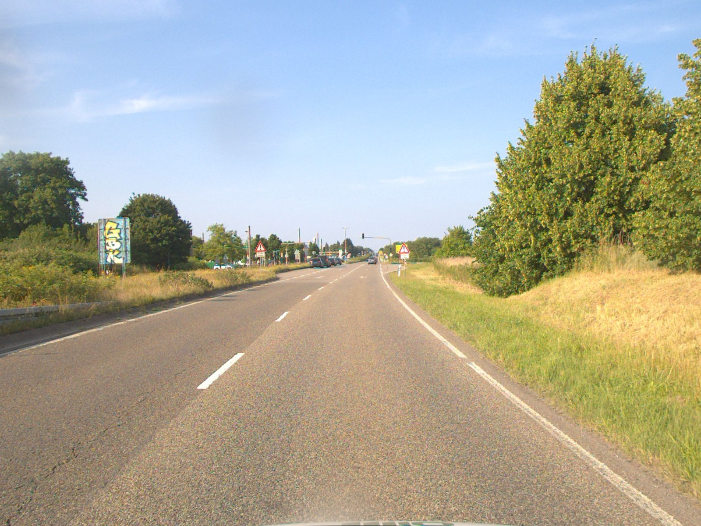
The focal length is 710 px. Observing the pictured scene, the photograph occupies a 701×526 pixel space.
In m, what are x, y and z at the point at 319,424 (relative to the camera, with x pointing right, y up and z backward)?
(-0.29, -1.41, -6.54)

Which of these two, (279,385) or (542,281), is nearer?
(279,385)

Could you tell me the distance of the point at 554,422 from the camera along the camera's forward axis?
674cm

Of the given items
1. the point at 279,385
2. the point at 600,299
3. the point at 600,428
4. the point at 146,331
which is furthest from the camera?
the point at 600,299

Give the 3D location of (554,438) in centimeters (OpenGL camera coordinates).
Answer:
(177, -146, -614)

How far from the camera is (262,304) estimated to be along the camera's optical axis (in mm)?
22973

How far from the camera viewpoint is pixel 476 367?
997 centimetres

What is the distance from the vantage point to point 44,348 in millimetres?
11675

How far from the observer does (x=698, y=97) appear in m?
13.9

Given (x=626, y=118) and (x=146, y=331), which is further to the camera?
(x=626, y=118)

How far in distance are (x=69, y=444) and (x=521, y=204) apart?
21.8 meters

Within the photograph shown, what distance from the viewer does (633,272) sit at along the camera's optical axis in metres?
18.1

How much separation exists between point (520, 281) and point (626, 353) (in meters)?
17.0

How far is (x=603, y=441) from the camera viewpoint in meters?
6.02

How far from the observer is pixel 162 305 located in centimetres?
2178

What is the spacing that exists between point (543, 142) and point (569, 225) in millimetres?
4480

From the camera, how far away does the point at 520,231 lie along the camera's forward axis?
26.0 metres

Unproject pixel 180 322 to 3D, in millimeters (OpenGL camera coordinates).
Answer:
(-3957, -1315, -16495)

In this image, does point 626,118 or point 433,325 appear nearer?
point 433,325

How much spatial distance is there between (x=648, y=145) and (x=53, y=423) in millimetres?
22603

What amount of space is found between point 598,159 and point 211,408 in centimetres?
2121

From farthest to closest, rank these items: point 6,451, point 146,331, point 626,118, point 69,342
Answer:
1. point 626,118
2. point 146,331
3. point 69,342
4. point 6,451

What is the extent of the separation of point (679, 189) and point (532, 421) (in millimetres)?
9613
